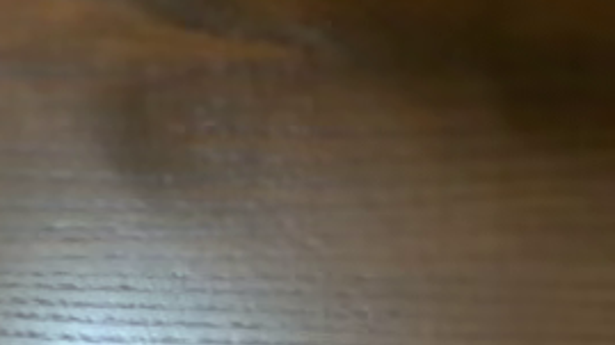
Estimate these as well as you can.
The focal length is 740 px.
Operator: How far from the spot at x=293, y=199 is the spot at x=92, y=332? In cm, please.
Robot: 5.5 cm
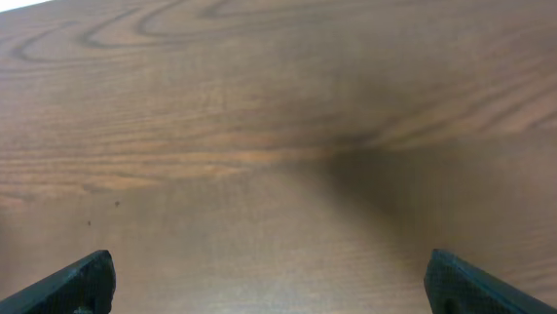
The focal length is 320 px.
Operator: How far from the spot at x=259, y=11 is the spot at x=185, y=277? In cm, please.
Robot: 34.9 cm
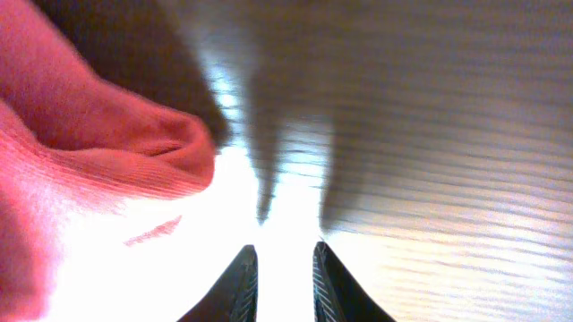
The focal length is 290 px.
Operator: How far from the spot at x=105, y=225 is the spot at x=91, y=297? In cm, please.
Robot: 5.1 cm
